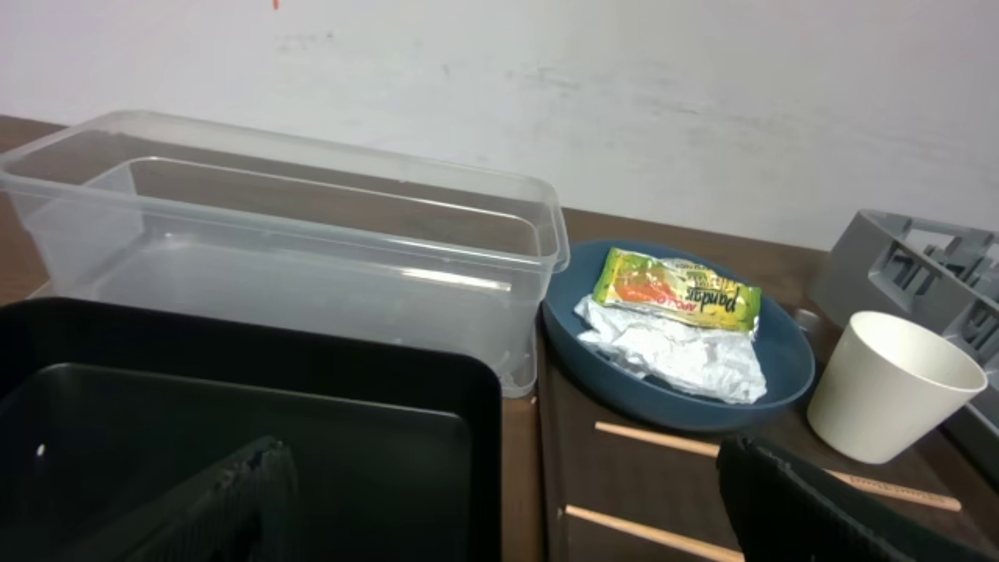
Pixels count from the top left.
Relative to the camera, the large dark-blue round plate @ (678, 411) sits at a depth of 30.8 centimeters.
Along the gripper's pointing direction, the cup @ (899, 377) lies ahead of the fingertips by 17.5 centimeters.
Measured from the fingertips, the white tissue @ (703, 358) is 31.5 centimeters away.
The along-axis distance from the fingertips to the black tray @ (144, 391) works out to 16.1 centimeters.
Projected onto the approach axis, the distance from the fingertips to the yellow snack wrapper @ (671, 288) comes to 32.2 centimeters.
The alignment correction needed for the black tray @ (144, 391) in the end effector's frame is 20.7 centimeters to the left and 11.1 centimeters down.
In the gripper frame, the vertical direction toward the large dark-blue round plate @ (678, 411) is down.
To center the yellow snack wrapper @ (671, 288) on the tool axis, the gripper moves 14.6 centimeters to the right and 12.6 centimeters down.
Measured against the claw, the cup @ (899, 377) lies right.
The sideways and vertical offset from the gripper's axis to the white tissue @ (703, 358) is 14.7 centimeters to the right and 14.2 centimeters down.
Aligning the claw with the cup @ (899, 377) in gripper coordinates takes 23.8 centimeters to the right and 11.2 centimeters down.
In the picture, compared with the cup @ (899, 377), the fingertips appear lower.
